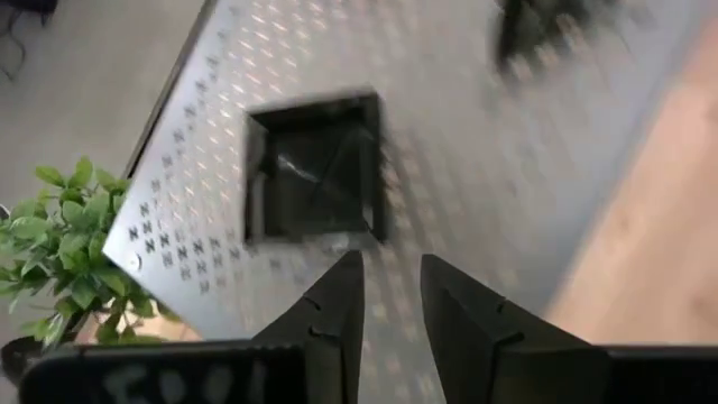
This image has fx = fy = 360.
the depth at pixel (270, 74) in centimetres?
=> roughly 19.8 centimeters
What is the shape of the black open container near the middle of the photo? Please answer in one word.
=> Square
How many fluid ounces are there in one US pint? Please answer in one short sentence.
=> There are 16 US fluid ounces in one US pint.
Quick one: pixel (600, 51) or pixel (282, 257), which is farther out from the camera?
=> pixel (282, 257)
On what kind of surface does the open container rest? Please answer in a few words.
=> A grey perforated metal panel
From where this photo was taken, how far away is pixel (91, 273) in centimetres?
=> roughly 26.8 centimeters
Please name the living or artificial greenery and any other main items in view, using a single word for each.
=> Plant, tray, panel, gripper
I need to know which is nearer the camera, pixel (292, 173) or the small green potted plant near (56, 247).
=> pixel (292, 173)
